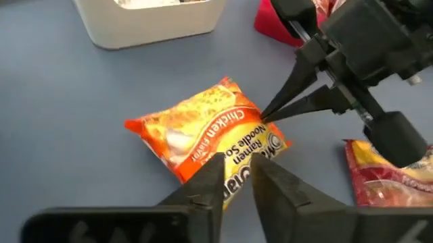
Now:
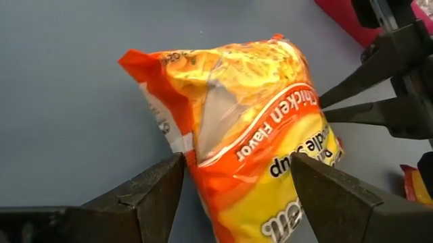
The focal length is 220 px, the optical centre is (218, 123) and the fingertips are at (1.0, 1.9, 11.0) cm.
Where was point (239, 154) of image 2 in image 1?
[192, 158]
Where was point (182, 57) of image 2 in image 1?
[151, 118]
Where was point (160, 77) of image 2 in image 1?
[143, 130]
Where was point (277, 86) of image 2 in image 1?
[208, 118]
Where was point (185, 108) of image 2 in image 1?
[157, 144]
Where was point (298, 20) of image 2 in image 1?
[248, 52]
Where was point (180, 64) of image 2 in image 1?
[151, 122]
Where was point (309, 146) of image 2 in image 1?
[240, 144]
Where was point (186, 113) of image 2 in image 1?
[158, 146]
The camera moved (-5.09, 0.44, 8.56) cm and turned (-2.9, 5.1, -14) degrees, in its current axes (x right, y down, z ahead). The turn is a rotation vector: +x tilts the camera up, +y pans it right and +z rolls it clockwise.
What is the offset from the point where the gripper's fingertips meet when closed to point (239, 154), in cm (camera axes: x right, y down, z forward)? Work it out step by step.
Same point in image 1: (192, 158)
Lens distortion: small
Without the rotation = (192, 158) rotated by (2.9, -5.1, 14) degrees = (166, 137)
Parallax in x = 166 − 239 = -73 px
Pixels from centre = 166 − 218 = -52 px
Depth = (focal length × move right − pixels from centre × move ahead) / parallax = (220 × (-5.09) − (-52) × 8.56) / (-73) = (-1119.8 − (-445.12)) / (-73) = -674.68 / (-73) = 9.2 cm
Right of the camera = (x − centre x) × depth / focal length = (239 − 218) × 9.2 / 220 = 0.9 cm
Down from the camera = (y − centre y) × depth / focal length = (154 − 123) × 9.2 / 220 = 1.3 cm
Offset = (right, down, depth) − fingertips = (0.9, 1.3, 9.2) − (1.0, 1.9, 11.0) = (-0.1, -0.6, -1.8) cm
Between the fingers? maybe
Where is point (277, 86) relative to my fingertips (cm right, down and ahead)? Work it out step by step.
Same point in image 1: (208, 118)
Lens distortion: small
Without the rotation = (208, 118) rotated by (2.9, -5.1, 14) degrees = (191, 102)
Parallax in x = 191 − 277 = -86 px
Pixels from centre = 191 − 218 = -27 px
Depth = (focal length × move right − pixels from centre × move ahead) / parallax = (220 × (-5.09) − (-27) × 8.56) / (-86) = (-1119.8 − (-231.12)) / (-86) = -888.68 / (-86) = 10.3 cm
Right of the camera = (x − centre x) × depth / focal length = (277 − 218) × 10.3 / 220 = 2.8 cm
Down from the camera = (y − centre y) × depth / focal length = (86 − 123) × 10.3 / 220 = -1.7 cm
Offset = (right, down, depth) − fingertips = (2.8, -1.7, 10.3) − (1.0, 1.9, 11.0) = (1.8, -3.6, -0.7) cm
Between the fingers? no
